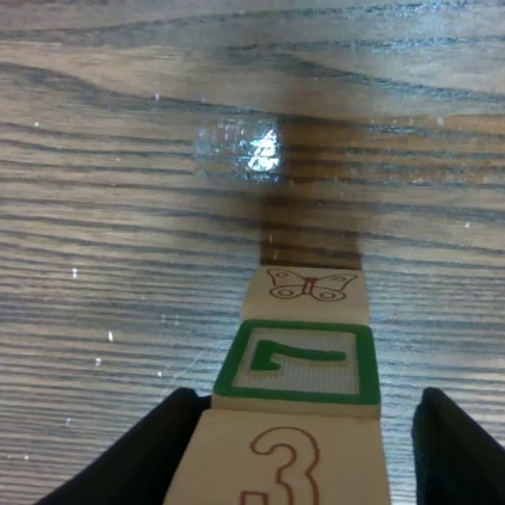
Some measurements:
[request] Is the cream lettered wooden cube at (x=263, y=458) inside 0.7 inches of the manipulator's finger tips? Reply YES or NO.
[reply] NO
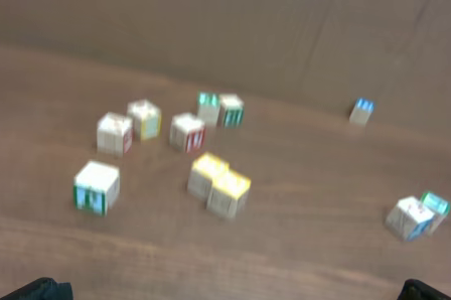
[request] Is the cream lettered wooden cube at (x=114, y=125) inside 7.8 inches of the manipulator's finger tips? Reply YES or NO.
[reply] NO
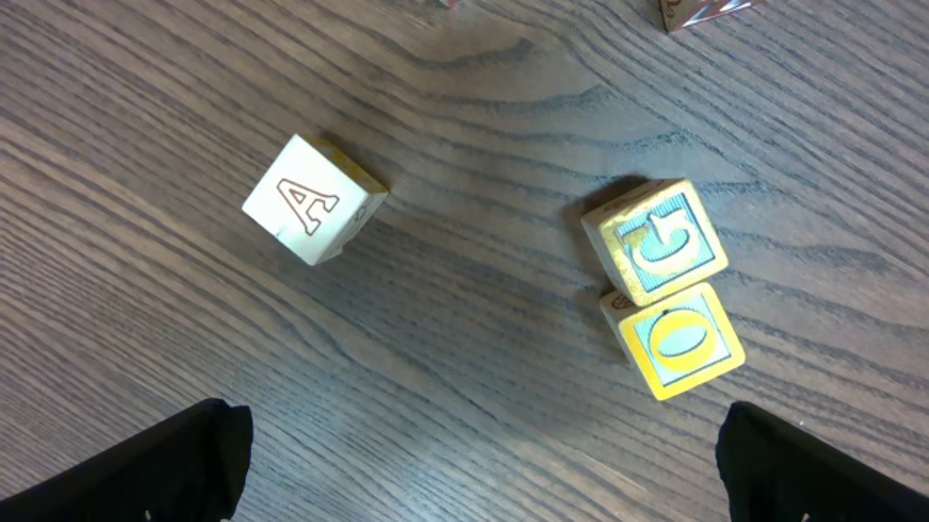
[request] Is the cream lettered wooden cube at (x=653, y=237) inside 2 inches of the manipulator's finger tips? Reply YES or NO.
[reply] NO
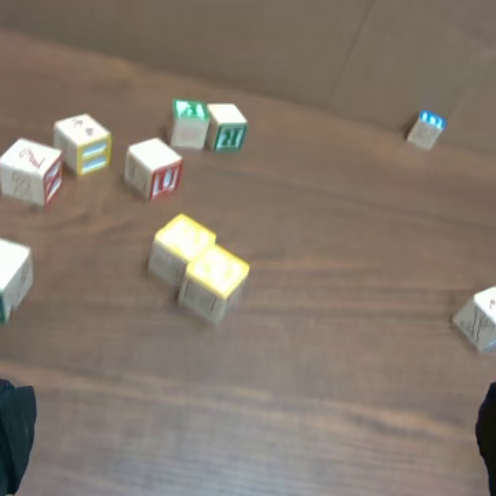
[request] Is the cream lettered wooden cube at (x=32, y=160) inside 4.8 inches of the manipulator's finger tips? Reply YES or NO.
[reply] NO
